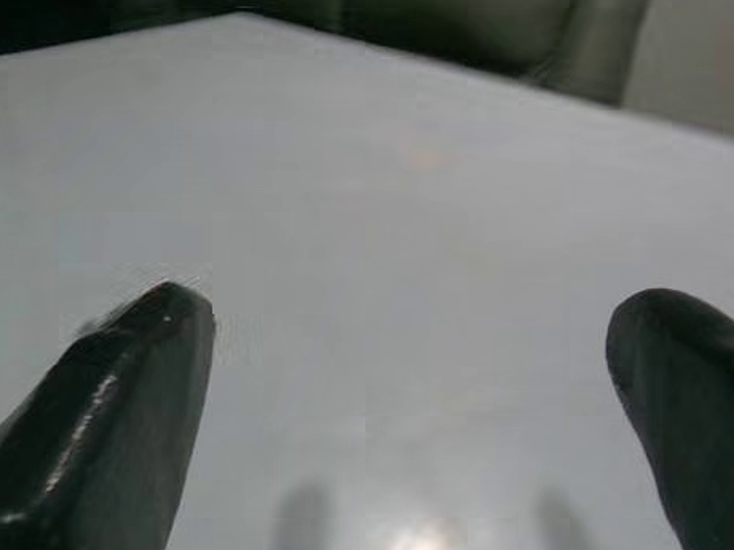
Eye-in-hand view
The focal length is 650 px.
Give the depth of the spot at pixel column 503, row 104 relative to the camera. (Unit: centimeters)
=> Around 89.1 centimeters.
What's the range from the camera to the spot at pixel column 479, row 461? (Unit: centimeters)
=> Approximately 23.3 centimeters.
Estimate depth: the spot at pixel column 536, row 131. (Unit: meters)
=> Estimated at 0.829 meters.
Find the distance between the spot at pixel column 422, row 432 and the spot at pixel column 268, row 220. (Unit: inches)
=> It comes to 7.1 inches.
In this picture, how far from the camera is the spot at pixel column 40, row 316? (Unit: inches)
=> Somewhere near 10.5 inches.
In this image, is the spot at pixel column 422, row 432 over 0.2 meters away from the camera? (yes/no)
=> Yes.
